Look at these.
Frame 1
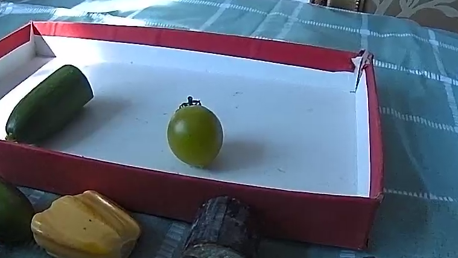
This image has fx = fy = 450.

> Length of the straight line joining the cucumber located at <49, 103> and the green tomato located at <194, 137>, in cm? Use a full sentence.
The vector from the cucumber located at <49, 103> to the green tomato located at <194, 137> has a length of 10.5 cm.
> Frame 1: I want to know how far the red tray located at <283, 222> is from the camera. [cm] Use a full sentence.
Measured from the camera, the red tray located at <283, 222> is 22.2 cm away.
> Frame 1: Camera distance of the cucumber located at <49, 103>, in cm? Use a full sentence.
The distance between the lens and the cucumber located at <49, 103> is 26.8 cm.
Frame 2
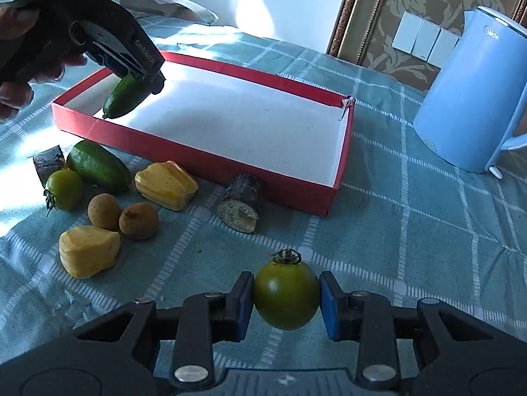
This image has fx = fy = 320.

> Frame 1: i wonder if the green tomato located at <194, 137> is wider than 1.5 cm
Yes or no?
Yes
